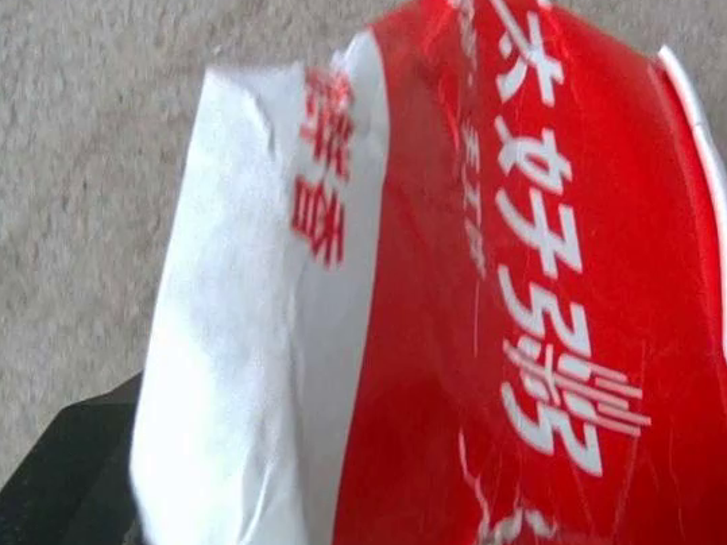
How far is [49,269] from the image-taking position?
162 millimetres

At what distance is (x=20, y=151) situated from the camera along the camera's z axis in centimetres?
17.3

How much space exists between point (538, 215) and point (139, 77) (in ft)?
0.36

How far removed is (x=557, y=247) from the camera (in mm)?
116

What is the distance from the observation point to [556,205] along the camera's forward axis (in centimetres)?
11.9

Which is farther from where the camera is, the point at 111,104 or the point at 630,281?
the point at 111,104

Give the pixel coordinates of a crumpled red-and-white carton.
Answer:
(534, 416)

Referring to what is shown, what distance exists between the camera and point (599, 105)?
12.9 centimetres

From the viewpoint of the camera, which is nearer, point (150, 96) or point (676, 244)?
point (676, 244)

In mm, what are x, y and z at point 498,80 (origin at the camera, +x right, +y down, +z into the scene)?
(26, -27, 124)

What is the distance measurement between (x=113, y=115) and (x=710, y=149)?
14.3 centimetres

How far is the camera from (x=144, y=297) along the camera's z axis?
0.514 feet

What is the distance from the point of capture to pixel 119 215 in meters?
0.16

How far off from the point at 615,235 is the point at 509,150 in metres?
0.02

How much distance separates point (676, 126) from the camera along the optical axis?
138 mm

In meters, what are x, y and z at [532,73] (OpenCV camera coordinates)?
(0.033, -0.029, 0.127)

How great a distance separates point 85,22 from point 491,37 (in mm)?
113
